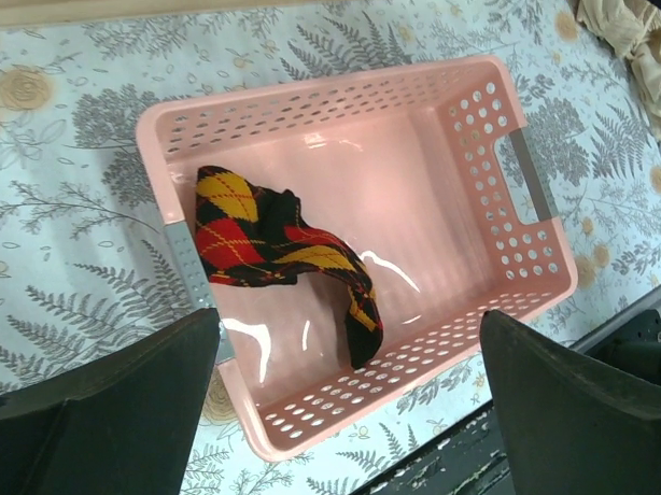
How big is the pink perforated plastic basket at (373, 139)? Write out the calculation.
Real size: about 21.0 cm
Edges: (312, 79), (417, 385)
Size in the image = sqrt((417 - 312)^2 + (385 - 79)^2) = 324 px
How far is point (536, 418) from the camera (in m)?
0.105
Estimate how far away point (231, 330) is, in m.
0.331
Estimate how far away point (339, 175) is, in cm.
38.9
